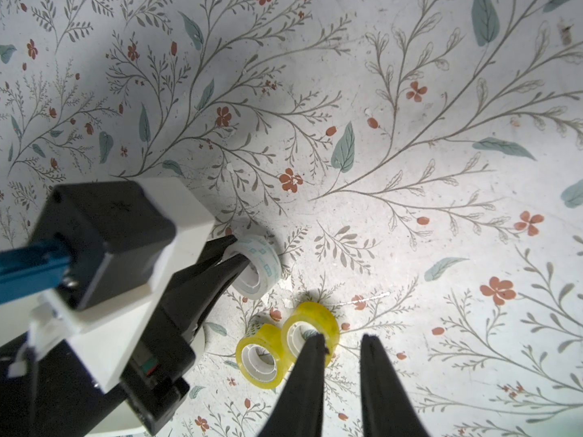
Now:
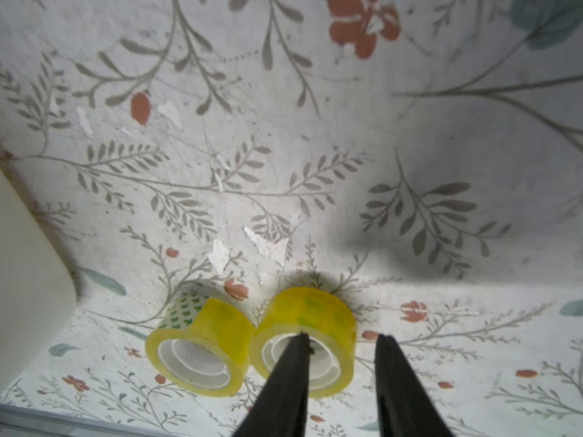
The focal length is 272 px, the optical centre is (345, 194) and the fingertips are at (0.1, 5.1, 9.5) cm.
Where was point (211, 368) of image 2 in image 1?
[269, 369]
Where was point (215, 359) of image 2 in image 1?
[270, 359]
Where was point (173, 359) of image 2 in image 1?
[250, 366]
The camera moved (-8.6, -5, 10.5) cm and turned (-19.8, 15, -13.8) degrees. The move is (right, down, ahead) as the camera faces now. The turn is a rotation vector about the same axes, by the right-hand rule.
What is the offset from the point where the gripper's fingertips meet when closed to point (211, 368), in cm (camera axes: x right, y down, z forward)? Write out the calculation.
In image 1: (269, 369)
Lens distortion: small
Without the rotation = (269, 369) rotated by (19.8, -15, 13.8) degrees = (172, 240)
Parallax in y = 240 - 368 = -128 px
Pixels from centre = 240 - 194 = 46 px
Depth = (focal length * move down - pixels from centre * move ahead) / parallax = (272 * (-5) - 46 * 10.5) / (-128) = (-1360 - 483) / (-128) = -1843 / (-128) = 14.4 cm
Right of the camera: about -7.1 cm
Down from the camera: about 8.6 cm
Offset = (right, down, depth) - fingertips = (-7.1, 8.6, 14.4) - (0.1, 5.1, 9.5) = (-7.2, 3.5, 4.9) cm
Between the fingers? no
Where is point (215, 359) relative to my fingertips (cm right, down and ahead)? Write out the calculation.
In image 1: (270, 359)
Lens distortion: small
Without the rotation = (270, 359) rotated by (19.8, -15, 13.8) degrees = (174, 232)
Parallax in y = 232 - 359 = -127 px
Pixels from centre = 232 - 194 = 38 px
Depth = (focal length * move down - pixels from centre * move ahead) / parallax = (272 * (-5) - 38 * 10.5) / (-127) = (-1360 - 399) / (-127) = -1759 / (-127) = 13.9 cm
Right of the camera: about -6.6 cm
Down from the camera: about 7.9 cm
Offset = (right, down, depth) - fingertips = (-6.6, 7.9, 13.9) - (0.1, 5.1, 9.5) = (-6.7, 2.8, 4.4) cm
Between the fingers? no
